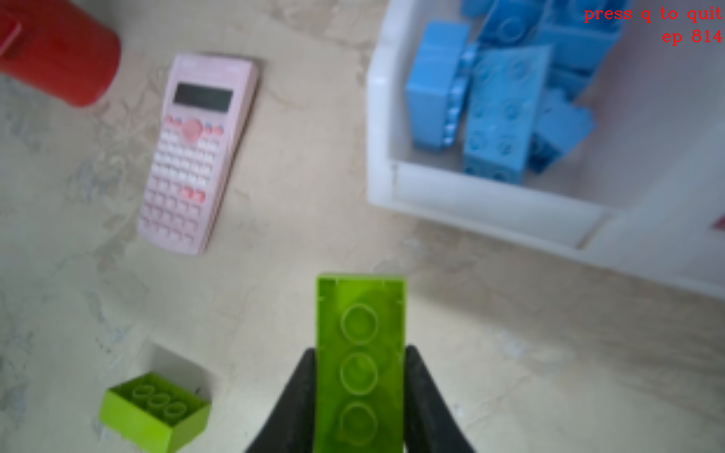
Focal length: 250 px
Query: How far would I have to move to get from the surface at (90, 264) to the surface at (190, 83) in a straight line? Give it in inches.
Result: Approx. 7.5 in.
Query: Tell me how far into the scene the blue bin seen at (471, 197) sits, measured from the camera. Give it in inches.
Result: Approx. 4.9 in.
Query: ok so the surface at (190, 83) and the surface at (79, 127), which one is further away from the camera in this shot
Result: The surface at (79, 127).
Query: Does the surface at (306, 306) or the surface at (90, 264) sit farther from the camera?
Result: The surface at (90, 264).
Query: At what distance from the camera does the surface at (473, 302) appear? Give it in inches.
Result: Approx. 6.1 in.
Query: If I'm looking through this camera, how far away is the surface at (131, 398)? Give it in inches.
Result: Approx. 7.3 in.
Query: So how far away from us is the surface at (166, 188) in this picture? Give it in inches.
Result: Approx. 8.3 in.
